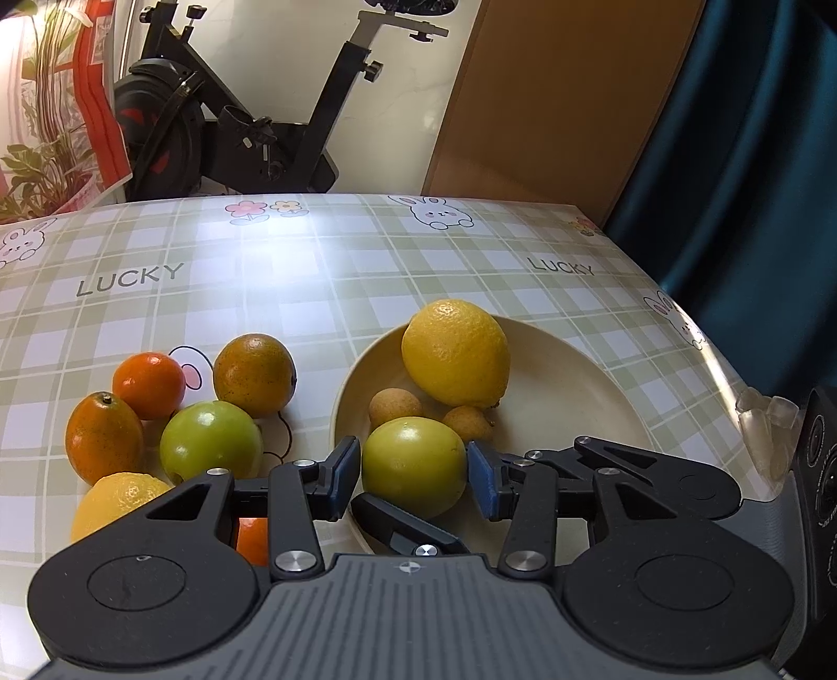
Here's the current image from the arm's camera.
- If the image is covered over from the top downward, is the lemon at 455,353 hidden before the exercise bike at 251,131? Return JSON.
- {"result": "no"}
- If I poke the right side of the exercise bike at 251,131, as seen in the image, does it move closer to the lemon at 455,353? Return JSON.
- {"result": "no"}
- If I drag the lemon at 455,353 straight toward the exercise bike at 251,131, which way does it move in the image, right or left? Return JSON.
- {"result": "left"}
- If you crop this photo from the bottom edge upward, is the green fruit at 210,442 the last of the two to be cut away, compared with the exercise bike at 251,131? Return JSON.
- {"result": "no"}
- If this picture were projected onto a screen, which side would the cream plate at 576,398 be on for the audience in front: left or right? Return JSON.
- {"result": "right"}
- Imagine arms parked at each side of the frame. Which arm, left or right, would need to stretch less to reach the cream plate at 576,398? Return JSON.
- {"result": "right"}
